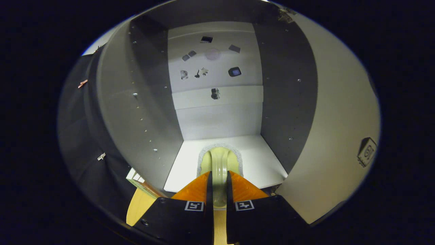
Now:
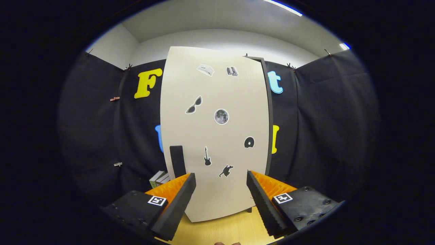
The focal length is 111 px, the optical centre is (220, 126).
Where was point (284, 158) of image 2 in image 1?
hidden
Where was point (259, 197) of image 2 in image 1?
on the gripper
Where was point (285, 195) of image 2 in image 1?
on the gripper
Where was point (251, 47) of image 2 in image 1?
out of view
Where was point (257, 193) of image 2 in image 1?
on the gripper
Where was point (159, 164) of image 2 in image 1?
hidden
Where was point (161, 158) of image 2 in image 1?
hidden
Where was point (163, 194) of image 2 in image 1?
on the gripper
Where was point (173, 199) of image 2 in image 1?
on the gripper
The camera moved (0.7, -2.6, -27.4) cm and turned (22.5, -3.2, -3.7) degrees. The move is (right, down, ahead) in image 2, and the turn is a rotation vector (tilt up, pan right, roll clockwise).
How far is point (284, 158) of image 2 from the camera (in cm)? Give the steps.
In image 1: hidden, so can't triangulate
Estimated depth ≈ 95.9 cm
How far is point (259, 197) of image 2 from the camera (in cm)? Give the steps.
In image 1: it moves with the camera, so can't triangulate
Estimated depth ≈ 8.8 cm
